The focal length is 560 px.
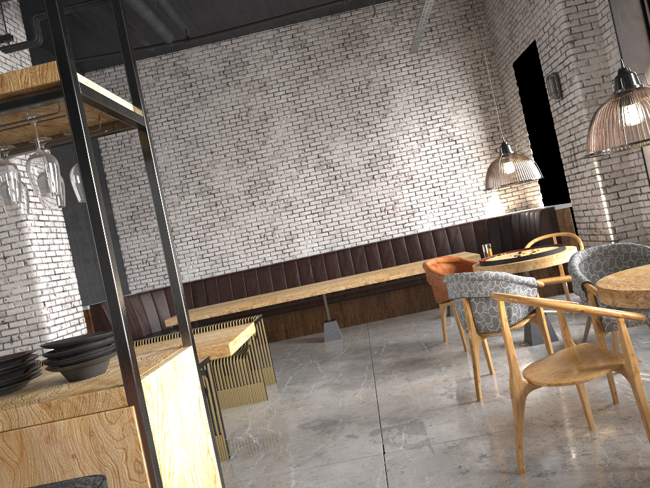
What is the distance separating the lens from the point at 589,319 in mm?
4651

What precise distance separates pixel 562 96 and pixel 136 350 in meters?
5.04

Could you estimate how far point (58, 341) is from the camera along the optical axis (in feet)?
6.81

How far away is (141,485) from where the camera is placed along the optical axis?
166cm

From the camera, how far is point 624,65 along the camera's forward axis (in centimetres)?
526

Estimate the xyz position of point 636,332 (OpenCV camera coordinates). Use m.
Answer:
(2.69, 0.86, 4.86)

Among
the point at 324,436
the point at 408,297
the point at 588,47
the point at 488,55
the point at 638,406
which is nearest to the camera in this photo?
the point at 638,406

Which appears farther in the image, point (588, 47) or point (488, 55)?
point (488, 55)

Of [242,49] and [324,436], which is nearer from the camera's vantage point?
[324,436]

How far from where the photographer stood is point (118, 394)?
167 centimetres

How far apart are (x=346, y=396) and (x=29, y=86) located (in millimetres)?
3755

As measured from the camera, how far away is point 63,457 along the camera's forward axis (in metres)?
1.67

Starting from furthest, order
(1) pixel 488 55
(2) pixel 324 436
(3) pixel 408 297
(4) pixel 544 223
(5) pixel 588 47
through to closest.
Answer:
(1) pixel 488 55 → (3) pixel 408 297 → (4) pixel 544 223 → (5) pixel 588 47 → (2) pixel 324 436

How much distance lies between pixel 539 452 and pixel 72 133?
2.72 meters

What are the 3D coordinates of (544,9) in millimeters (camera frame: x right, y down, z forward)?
(2367, -2407, 6074)

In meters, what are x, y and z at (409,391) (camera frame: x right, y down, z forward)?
(0.68, 1.28, 4.54)

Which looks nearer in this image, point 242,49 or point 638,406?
point 638,406

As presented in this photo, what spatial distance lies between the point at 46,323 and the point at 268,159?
4575 millimetres

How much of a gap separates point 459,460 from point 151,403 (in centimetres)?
199

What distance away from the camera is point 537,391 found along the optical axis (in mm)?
3927

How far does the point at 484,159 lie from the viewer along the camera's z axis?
30.4 ft

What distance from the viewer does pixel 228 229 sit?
9.50 m

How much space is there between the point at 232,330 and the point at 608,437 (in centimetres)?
289
